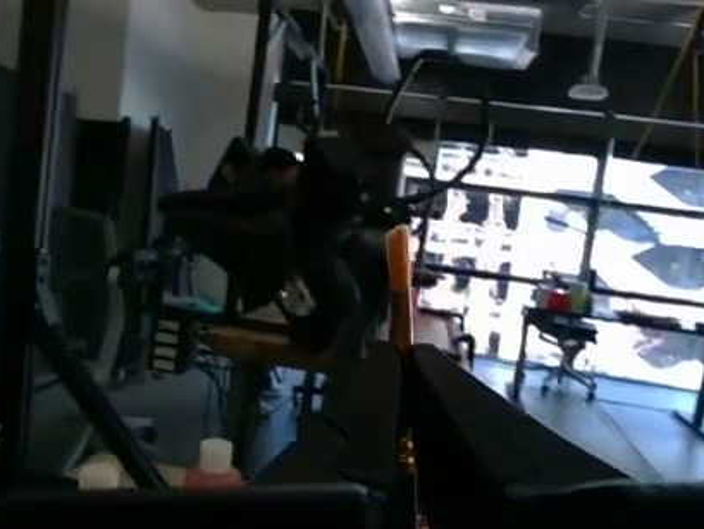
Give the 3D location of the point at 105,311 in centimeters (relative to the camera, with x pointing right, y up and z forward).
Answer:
(-94.5, -17.9, 214.8)

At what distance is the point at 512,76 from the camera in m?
4.244

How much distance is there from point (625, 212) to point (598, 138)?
0.603 metres

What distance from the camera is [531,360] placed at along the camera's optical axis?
14.139 feet

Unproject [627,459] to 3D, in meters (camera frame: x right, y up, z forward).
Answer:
(1.587, -1.120, 3.143)

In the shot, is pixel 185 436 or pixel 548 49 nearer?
pixel 185 436

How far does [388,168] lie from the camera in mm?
434

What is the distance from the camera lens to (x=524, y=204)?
4.364 meters

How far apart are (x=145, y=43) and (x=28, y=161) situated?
3.476 m

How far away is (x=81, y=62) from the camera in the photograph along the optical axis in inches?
133.49

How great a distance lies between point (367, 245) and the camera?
42.8 cm

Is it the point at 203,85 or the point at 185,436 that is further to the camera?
the point at 203,85

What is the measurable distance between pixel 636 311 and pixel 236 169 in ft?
14.396

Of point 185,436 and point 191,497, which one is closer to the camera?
point 191,497

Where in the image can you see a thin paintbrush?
(400, 285)

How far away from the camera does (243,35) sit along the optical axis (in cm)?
414.0

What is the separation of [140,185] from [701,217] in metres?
4.035

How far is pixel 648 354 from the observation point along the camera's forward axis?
4170 millimetres
